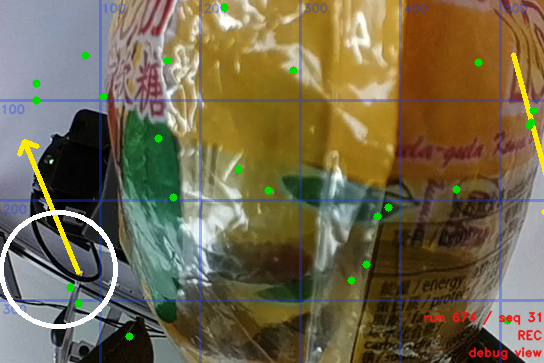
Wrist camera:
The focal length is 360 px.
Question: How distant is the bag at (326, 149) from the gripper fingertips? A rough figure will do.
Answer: 7 centimetres

